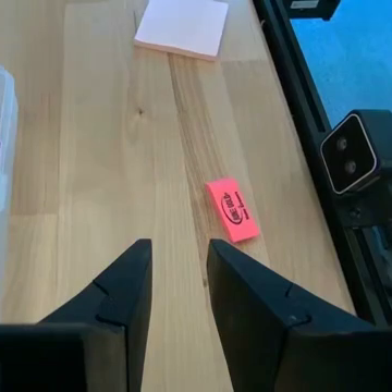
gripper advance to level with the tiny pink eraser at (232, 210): 12.9 centimetres
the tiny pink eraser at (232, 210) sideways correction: 4.8 centimetres right
